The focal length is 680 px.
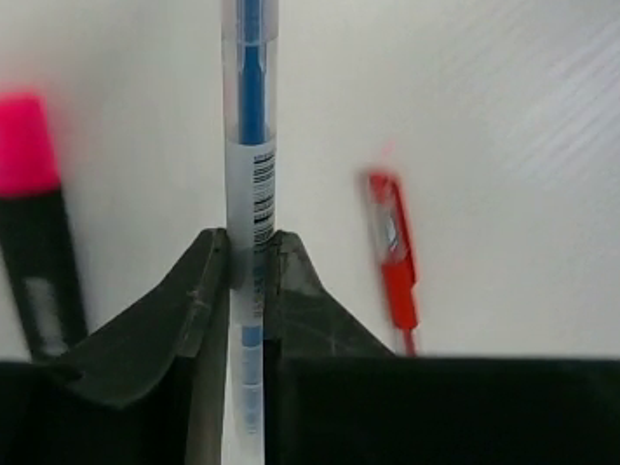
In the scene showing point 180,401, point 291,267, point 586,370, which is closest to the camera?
point 586,370

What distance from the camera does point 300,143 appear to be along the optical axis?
0.817ft

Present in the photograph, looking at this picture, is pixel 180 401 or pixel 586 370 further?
pixel 180 401

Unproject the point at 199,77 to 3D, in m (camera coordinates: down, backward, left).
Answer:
(-0.055, -0.237, 0.039)

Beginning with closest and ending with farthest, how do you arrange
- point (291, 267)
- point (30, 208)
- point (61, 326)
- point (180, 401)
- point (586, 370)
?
point (586, 370) → point (180, 401) → point (291, 267) → point (30, 208) → point (61, 326)

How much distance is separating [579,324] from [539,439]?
10.77 inches

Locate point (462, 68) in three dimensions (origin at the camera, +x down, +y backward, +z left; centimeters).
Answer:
(-5.9, -24.4, -5.5)

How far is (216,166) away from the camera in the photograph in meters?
0.250

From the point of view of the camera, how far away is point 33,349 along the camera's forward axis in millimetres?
258

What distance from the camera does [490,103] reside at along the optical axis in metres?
0.250

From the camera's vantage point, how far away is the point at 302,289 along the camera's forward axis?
0.108 m

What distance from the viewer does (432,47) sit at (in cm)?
24.1

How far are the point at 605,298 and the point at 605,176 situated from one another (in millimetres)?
52

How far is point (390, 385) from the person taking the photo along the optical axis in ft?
0.114

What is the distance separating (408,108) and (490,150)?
0.036 metres

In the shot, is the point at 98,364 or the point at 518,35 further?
the point at 518,35

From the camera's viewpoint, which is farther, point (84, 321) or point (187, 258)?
point (84, 321)

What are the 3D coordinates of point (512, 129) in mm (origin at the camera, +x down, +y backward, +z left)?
(-38, -254, -75)

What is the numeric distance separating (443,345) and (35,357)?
0.161 m

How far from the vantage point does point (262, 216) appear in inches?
5.47

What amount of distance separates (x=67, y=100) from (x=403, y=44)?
122 millimetres

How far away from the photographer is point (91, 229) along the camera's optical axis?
254 millimetres

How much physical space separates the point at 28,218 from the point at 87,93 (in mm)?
49
